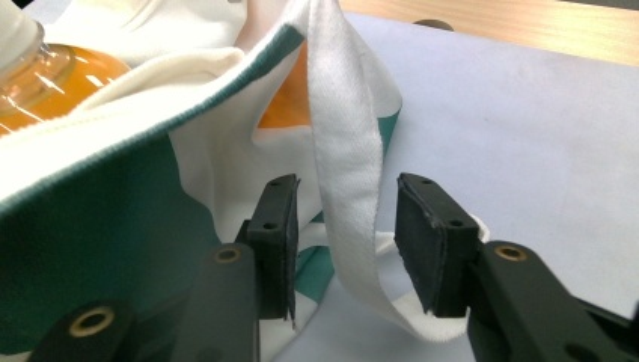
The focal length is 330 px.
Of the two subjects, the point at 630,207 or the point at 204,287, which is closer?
the point at 204,287

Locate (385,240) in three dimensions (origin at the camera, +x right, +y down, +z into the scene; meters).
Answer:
(0.040, 0.036, 0.197)

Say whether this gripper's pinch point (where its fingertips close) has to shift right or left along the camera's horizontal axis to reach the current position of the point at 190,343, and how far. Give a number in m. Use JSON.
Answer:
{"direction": "left", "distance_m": 0.028}

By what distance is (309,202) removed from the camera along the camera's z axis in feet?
0.611

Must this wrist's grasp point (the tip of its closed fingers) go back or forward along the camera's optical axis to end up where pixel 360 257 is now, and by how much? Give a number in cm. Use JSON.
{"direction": "back", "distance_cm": 2.2}

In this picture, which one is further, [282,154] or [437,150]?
[437,150]

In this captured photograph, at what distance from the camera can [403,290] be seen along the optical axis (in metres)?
0.188

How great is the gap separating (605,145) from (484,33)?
0.155 metres

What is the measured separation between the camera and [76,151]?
0.066 meters

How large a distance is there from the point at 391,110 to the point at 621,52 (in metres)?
0.222

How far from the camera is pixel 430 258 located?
0.264 ft

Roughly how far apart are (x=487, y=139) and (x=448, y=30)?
15.1cm

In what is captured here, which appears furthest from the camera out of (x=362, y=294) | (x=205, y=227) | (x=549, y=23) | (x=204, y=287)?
(x=549, y=23)

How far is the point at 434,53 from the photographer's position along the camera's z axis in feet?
0.919

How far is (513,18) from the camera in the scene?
1.035ft

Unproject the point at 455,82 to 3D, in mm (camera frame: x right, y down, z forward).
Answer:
(109, -78, 260)

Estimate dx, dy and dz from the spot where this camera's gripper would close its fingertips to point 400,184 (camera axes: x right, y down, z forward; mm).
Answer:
(18, -5, -5)

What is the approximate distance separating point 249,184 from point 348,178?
111 mm

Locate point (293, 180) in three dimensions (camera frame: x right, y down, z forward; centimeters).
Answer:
(-0.8, 0.0, 10.5)

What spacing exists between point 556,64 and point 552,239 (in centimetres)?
15.0

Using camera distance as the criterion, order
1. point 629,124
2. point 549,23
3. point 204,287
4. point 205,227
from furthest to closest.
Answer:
point 549,23 → point 629,124 → point 205,227 → point 204,287

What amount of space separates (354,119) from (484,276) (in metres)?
0.044

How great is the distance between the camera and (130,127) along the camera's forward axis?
7.1 centimetres

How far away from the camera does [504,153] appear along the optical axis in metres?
0.220

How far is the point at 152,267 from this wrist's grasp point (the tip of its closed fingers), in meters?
0.086

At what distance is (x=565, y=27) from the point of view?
0.299m

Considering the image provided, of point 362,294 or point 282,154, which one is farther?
point 282,154
